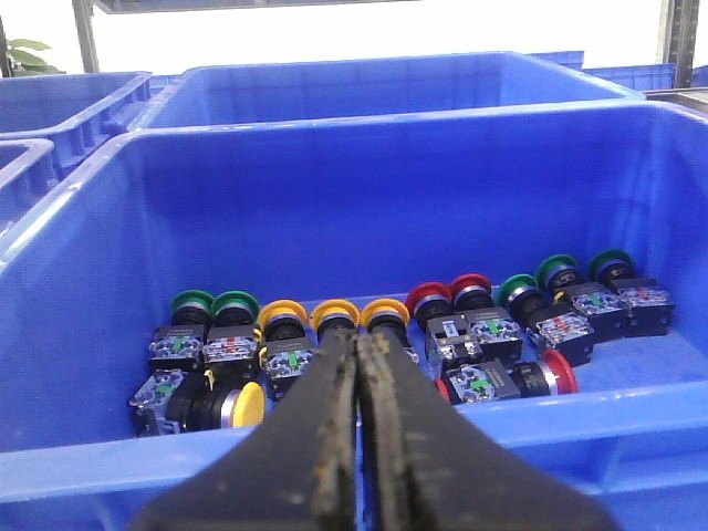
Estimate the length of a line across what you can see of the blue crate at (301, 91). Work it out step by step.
Actual span ≈ 42.4 cm
Edge pixels: (157, 99), (577, 73)
Apparent span = √((577 − 157)² + (99 − 73)²) = 421 px
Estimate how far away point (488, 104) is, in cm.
75.0
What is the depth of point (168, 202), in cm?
41.9
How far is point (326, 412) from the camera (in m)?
0.084
